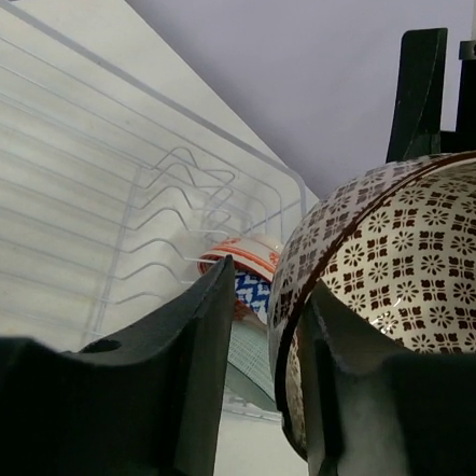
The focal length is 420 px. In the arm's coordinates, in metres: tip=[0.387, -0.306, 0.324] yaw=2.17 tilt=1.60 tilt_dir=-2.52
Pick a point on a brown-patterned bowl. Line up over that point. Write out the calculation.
Brown-patterned bowl: pixel (442, 247)
Going straight down, the gripper lands at: (264, 270)
Offset right in the image ~ 0.067 m
Offset up in the image ~ 0.024 m
Image right, in the arm's axes = (cos(yaw), sin(yaw)) = (cos(2.17), sin(2.17)) = (-0.564, 0.826)
Image up, in the arm's axes = (-sin(yaw), cos(yaw)) = (-0.826, -0.564)
Move = offset right * image right + offset up * image up = 0.067 * (-0.564, 0.826) + 0.024 * (-0.826, -0.564) = (-0.058, 0.042) m
Goal = tip + move = (0.387, -0.306) + (-0.058, 0.042) = (0.329, -0.264) m
Distance to move = sqrt((-0.058)**2 + 0.042**2) = 0.072 m
Lined up to begin with (within 0.02 m)? 0.072 >= 0.02, so no
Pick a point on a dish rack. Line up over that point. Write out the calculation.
Dish rack: pixel (87, 190)
Going straight down, the gripper lands at: (264, 270)
Offset right in the image ~ -0.040 m
Offset up in the image ~ 0.252 m
Image right, in the arm's axes = (cos(yaw), sin(yaw)) = (cos(2.17), sin(2.17)) = (-0.564, 0.826)
Image up, in the arm's axes = (-sin(yaw), cos(yaw)) = (-0.826, -0.564)
Move = offset right * image right + offset up * image up = -0.040 * (-0.564, 0.826) + 0.252 * (-0.826, -0.564) = (-0.186, -0.175) m
Goal = tip + move = (0.387, -0.306) + (-0.186, -0.175) = (0.201, -0.481) m
Distance to move = sqrt((-0.186)**2 + (-0.175)**2) = 0.255 m
Lined up to begin with (within 0.02 m)? 0.255 >= 0.02, so no
